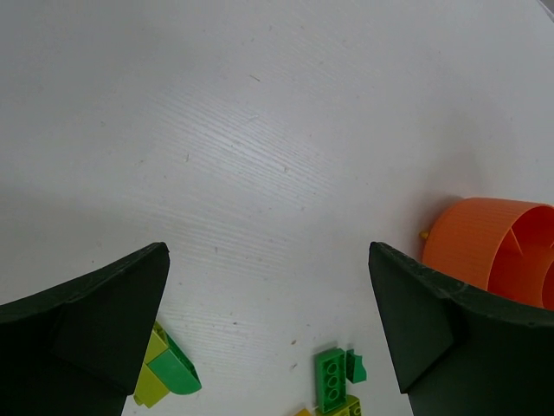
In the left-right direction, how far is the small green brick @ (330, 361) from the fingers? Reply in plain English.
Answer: I'd say 5.9 cm right.
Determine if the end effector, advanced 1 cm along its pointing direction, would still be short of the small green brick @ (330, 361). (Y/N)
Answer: Y.
